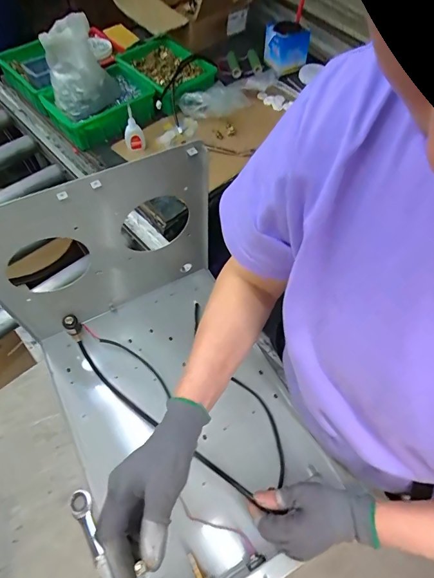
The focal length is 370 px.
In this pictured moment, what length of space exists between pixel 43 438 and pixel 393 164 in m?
0.60

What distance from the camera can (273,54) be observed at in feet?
3.30

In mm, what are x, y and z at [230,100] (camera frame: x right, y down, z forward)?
(36, -485, 950)

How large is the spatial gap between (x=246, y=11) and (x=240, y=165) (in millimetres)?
576

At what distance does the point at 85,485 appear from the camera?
54.1 cm

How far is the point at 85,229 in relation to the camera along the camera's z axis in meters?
0.50

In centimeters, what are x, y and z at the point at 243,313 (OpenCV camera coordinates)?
(3.0, 2.8, 43.2)

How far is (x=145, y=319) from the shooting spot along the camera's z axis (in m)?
0.66

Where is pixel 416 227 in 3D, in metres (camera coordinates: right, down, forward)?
(0.120, -0.037, 0.223)

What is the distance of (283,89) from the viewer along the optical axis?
0.97 metres

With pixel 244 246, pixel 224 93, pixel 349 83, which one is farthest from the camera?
pixel 224 93

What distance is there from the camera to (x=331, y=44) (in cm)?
109.4

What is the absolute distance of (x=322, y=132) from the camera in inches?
9.47

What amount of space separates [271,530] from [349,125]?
400 mm

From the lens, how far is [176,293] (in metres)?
0.69

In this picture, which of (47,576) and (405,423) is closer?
(405,423)

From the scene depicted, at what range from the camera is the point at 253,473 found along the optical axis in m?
0.55

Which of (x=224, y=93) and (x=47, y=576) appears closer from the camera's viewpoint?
(x=47, y=576)

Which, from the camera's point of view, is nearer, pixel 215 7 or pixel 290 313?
pixel 290 313

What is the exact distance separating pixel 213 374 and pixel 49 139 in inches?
31.66

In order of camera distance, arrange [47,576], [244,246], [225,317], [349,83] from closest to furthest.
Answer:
[349,83]
[244,246]
[225,317]
[47,576]

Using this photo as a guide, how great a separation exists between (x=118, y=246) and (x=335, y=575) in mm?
551

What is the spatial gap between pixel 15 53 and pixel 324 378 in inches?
42.87
